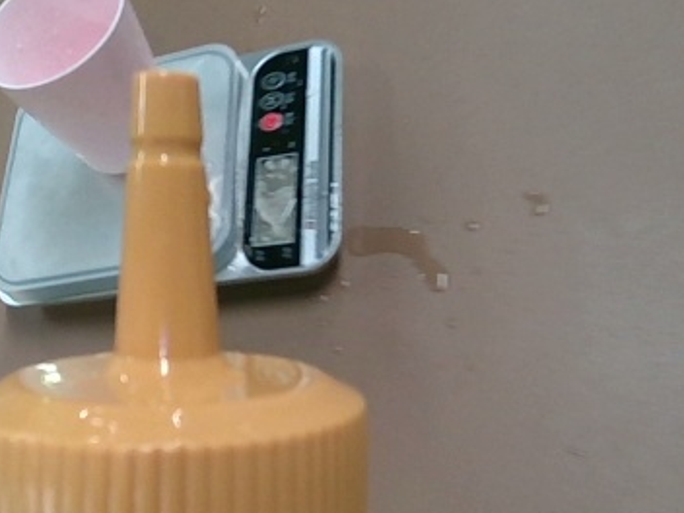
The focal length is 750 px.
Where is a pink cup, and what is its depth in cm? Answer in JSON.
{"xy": [63, 47], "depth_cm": 39.2}
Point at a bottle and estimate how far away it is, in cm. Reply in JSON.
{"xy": [168, 486], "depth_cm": 6.8}
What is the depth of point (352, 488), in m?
0.129
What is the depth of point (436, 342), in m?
0.354
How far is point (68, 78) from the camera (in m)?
0.333
